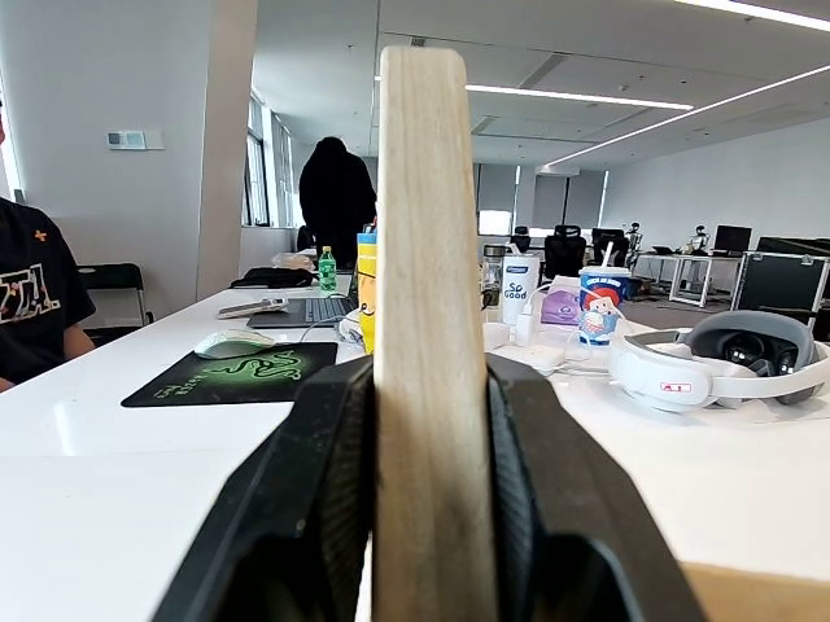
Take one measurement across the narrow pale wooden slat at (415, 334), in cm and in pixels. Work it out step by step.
True size ≈ 2.2 cm
Opposite edges: (376, 334), (481, 334)
Apparent size = 481 − 376 = 105 px
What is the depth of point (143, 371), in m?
0.58
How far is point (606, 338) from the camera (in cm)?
78.8
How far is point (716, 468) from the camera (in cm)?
37.0
